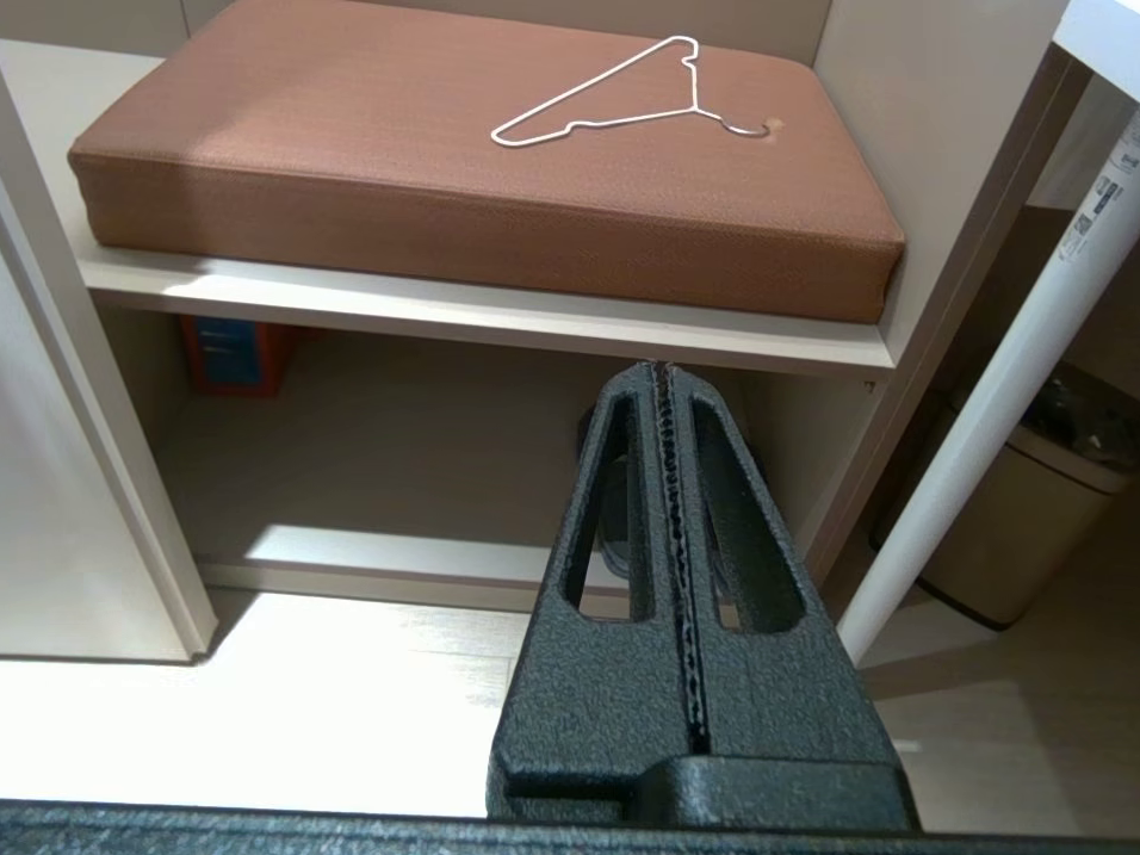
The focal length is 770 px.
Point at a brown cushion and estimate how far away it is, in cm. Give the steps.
Pixel: (296, 150)
Edges: (107, 110), (878, 189)
Size in pixels = √((878 − 107)² + (189 − 110)²) = 775 px
Real size ≈ 66.0 cm
Depth = focal length × real size / size in pixels = 770 × 66.0 / 775 = 65.6 cm
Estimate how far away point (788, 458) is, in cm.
89.7
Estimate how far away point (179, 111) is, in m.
0.633
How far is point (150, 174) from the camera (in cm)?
59.8
